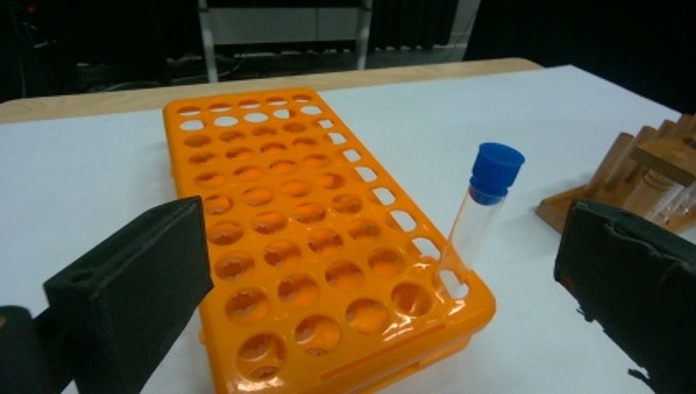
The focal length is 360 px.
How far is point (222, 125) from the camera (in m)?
0.281
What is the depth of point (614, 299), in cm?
7.1
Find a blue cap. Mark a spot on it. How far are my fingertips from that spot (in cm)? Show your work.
Where the fingertips would meet: pixel (378, 220), depth ≈ 11.4 cm
Blue cap: pixel (499, 161), depth ≈ 12.4 cm
Forward = object depth - fingertip depth = 12.4 - 11.4 = 1.0 cm
Right of the fingertips ≈ 4.3 cm
Down from the fingertips ≈ -2.0 cm
Total distance = √(forward² + right² + down²) = √(1.0² + 4.3² + (-2.0)²) = 4.8 cm
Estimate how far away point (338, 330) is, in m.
0.146
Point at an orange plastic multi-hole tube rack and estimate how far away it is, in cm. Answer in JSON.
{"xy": [332, 316], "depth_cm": 14.9}
